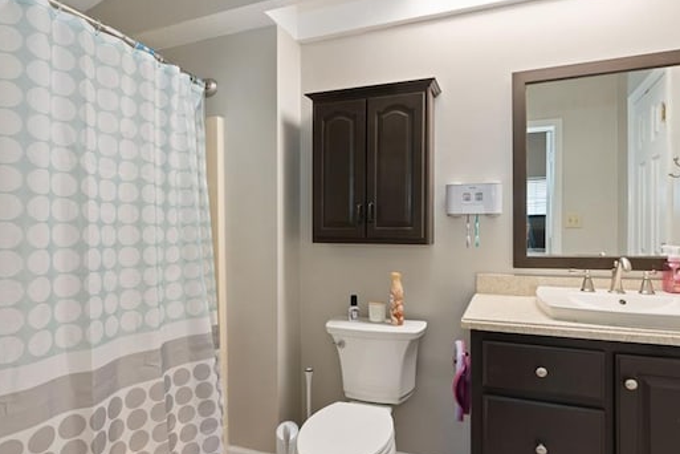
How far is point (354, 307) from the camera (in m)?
1.98
